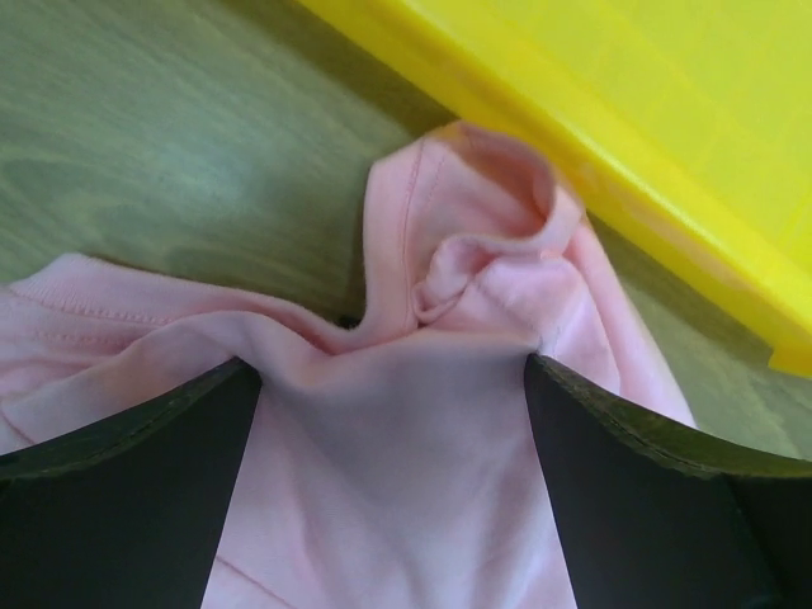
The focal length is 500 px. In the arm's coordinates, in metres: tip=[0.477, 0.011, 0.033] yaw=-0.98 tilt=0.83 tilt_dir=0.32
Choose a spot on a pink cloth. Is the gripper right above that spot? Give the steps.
Pink cloth: pixel (390, 491)
Going straight down, the gripper lands at: (390, 365)
Gap right in the image ≈ -0.002 m
Gap up in the image ≈ -0.039 m
Image right, in the arm's axes = (cos(yaw), sin(yaw)) = (cos(-0.98), sin(-0.98)) = (0.557, -0.830)
Image up, in the arm's axes = (-sin(yaw), cos(yaw)) = (0.830, 0.557)
Move = gap right · image right + gap up · image up = -0.002 · (0.557, -0.830) + (-0.039) · (0.830, 0.557) = (-0.033, -0.020) m
Goal = tip + move = (0.477, 0.011) + (-0.033, -0.020) = (0.444, -0.009) m
Distance to move = √((-0.033)² + (-0.020)²) = 0.039 m
Lined up (within 0.02 m)? 0.039 ≥ 0.02, so no
